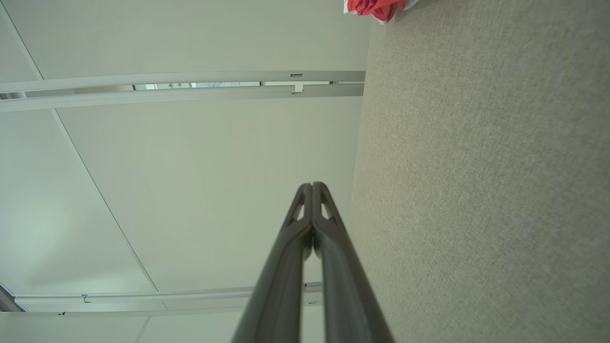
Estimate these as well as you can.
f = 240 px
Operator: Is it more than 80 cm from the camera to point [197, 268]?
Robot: Yes
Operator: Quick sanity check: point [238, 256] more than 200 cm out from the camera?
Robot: No
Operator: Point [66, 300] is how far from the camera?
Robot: Approximately 110.6 cm
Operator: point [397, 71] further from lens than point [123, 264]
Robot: No
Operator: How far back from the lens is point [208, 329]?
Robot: Approximately 111.8 cm
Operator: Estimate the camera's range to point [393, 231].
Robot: Approximately 30.3 cm
